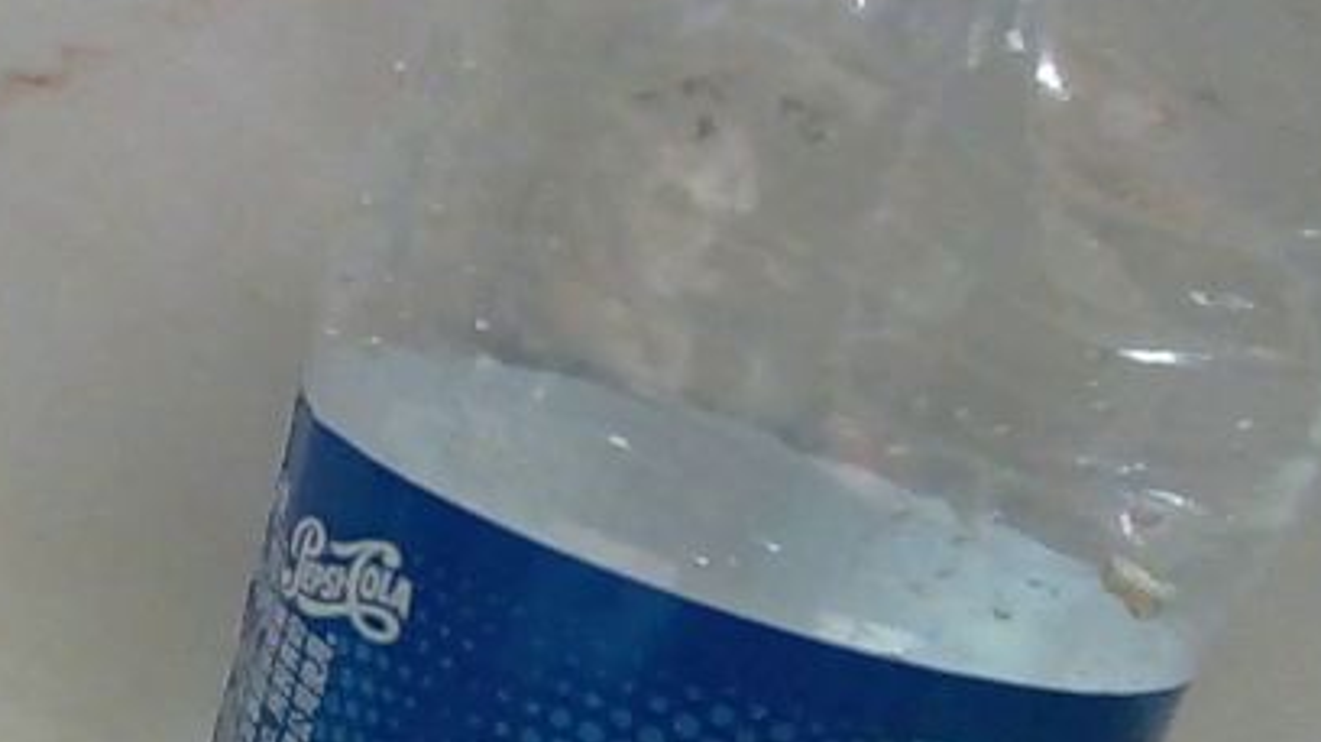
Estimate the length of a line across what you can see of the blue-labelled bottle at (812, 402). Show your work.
Actual span ≈ 8.9 cm
Edges: (332, 282), (1290, 522)
Apparent span = sqrt((1290 - 332)^2 + (522 - 282)^2) = 988 px
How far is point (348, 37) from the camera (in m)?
0.104
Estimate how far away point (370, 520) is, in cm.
6.8
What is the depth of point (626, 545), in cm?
6.5
